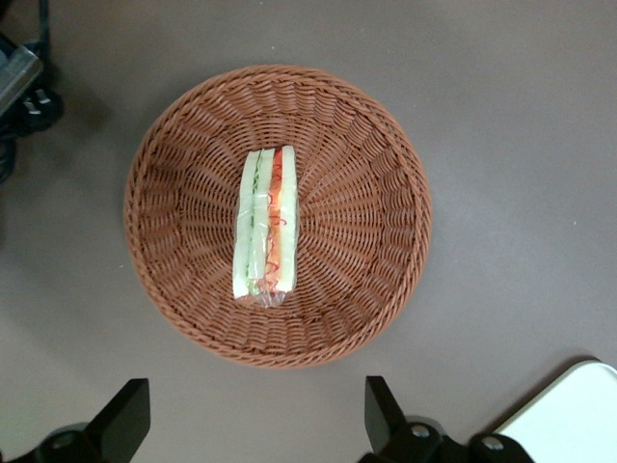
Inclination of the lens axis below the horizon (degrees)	79°
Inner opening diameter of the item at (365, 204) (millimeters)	272mm
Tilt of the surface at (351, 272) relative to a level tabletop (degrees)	7°
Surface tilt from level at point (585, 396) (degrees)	1°
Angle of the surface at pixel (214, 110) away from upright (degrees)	27°
